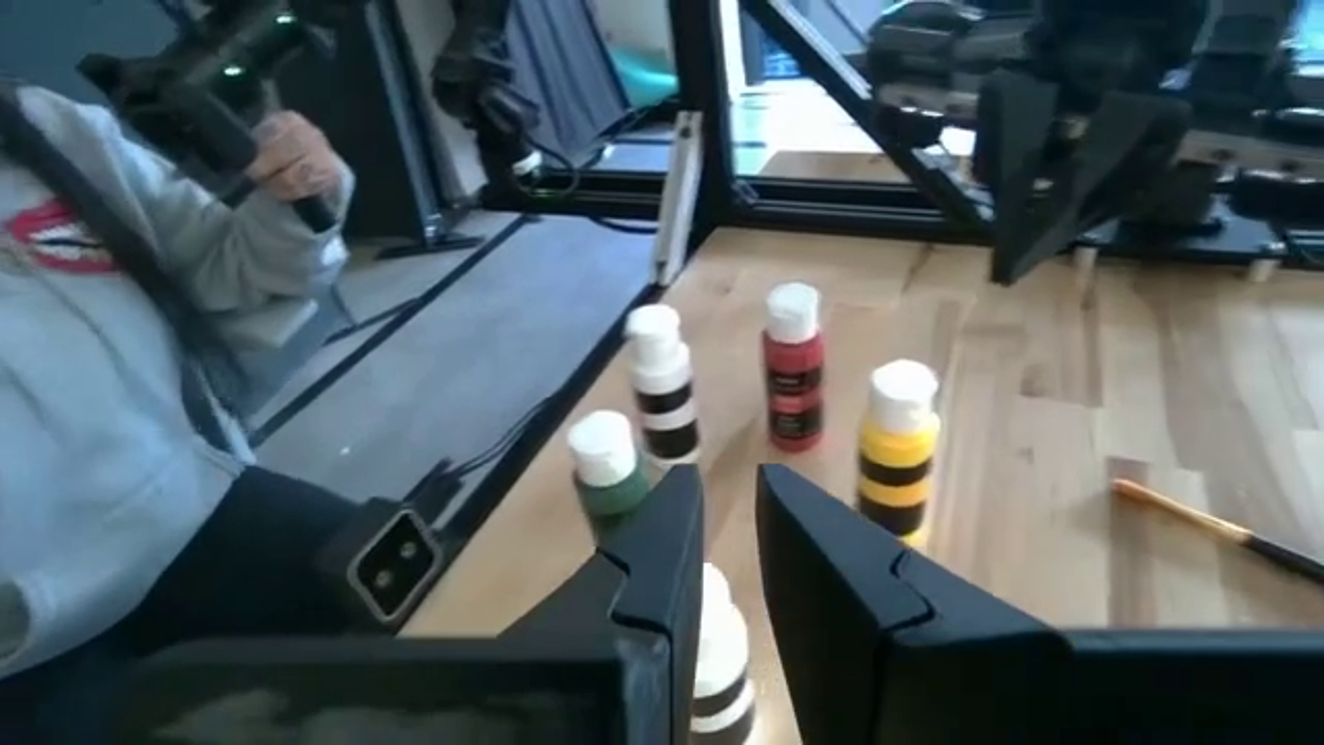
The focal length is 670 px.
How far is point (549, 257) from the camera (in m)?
2.38
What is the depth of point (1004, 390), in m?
0.41
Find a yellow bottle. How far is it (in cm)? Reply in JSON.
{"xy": [898, 431], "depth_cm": 28.9}
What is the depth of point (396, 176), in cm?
248.5
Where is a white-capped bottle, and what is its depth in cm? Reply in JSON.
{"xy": [658, 350], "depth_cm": 34.9}
